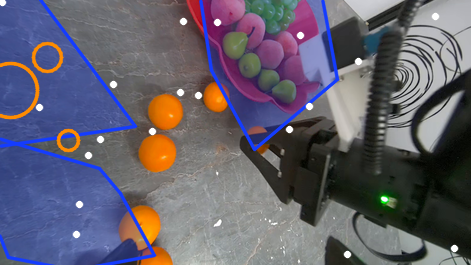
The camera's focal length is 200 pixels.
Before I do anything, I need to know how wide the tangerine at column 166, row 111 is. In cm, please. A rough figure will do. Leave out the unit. 3
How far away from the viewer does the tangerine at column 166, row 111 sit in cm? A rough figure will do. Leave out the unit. 19
